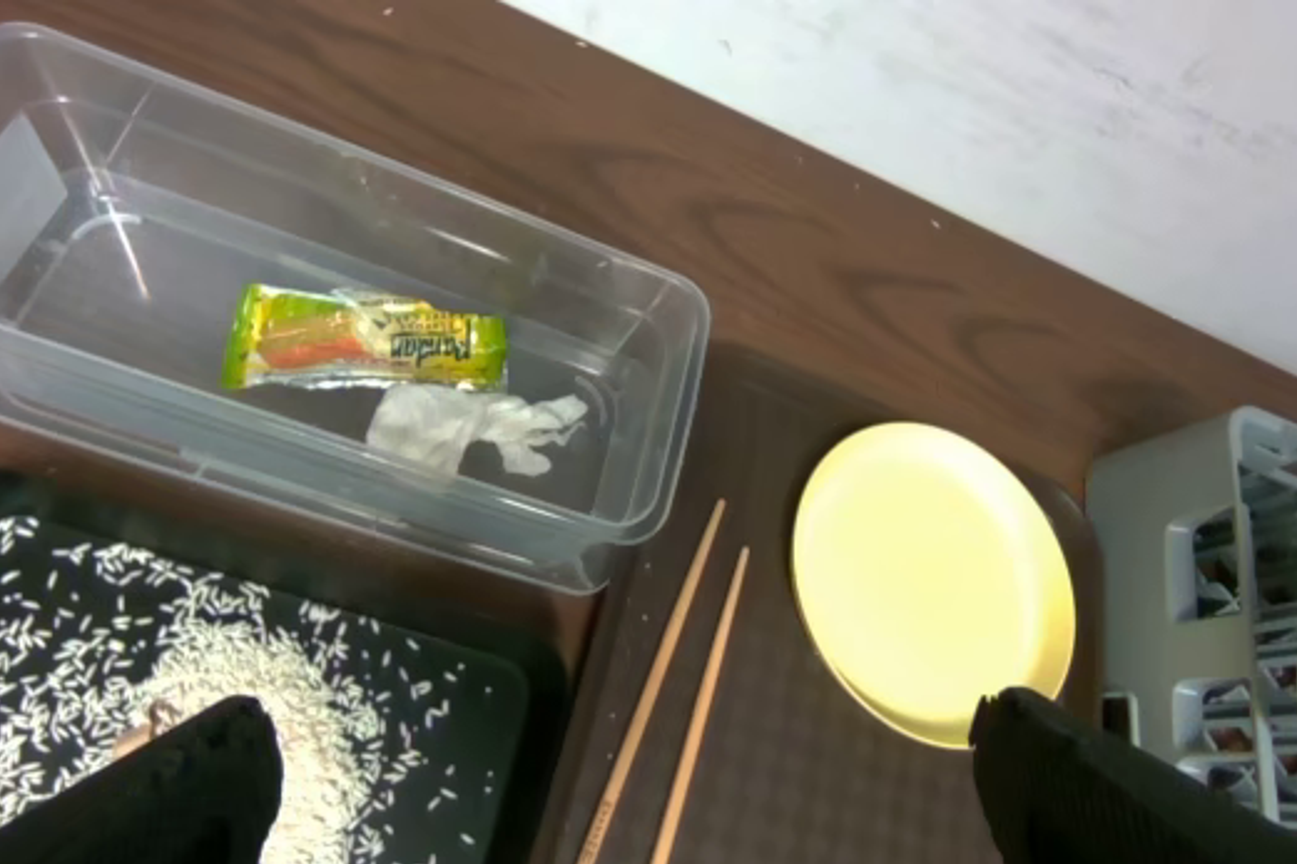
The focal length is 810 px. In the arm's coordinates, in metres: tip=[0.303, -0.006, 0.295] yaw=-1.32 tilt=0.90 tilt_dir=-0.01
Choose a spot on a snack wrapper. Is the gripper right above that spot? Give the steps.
Snack wrapper: pixel (352, 337)
Going straight down, the gripper lands at: (405, 773)
Error right in the image ≈ -0.050 m
Error up in the image ≈ 0.205 m
Image right, in the arm's axes = (cos(yaw), sin(yaw)) = (cos(-1.32), sin(-1.32)) = (0.248, -0.969)
Image up, in the arm's axes = (-sin(yaw), cos(yaw)) = (0.969, 0.248)
Move = error right · image right + error up · image up = -0.050 · (0.248, -0.969) + 0.205 · (0.969, 0.248) = (0.186, 0.099) m
Goal = tip + move = (0.303, -0.006) + (0.186, 0.099) = (0.489, 0.093) m
Distance to move = √(0.186² + 0.099²) = 0.211 m
Lined up (within 0.02 m)? 0.211 ≥ 0.02, so no
